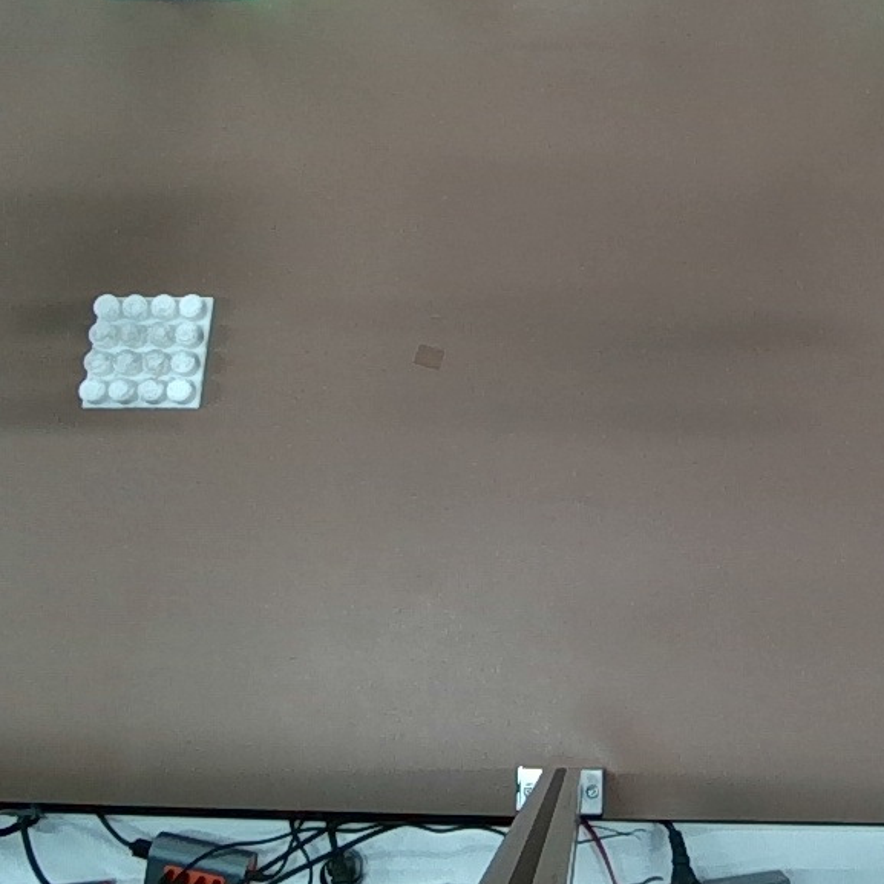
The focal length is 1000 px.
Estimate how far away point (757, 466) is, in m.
1.071
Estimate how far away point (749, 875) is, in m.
0.946
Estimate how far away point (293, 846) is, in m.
0.948
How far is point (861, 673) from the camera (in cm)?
100.2
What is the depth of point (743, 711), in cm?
99.2
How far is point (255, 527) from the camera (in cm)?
105.0
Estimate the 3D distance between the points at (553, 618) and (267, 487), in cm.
33.4
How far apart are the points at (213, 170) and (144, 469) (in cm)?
36.0
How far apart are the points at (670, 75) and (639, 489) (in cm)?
51.1
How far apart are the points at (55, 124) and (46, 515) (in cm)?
47.7
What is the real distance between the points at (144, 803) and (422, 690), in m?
0.282
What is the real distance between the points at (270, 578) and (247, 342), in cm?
26.2
